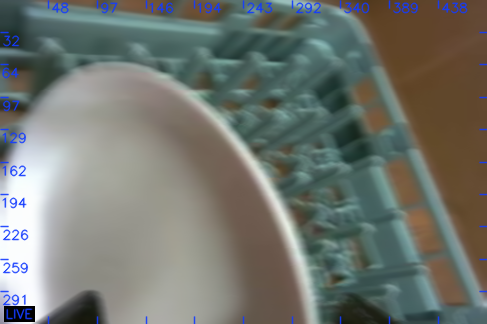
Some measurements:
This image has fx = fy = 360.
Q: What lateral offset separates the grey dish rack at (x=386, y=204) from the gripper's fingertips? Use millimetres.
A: right 172 millimetres
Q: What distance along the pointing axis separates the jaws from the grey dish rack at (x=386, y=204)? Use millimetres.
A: 253 millimetres
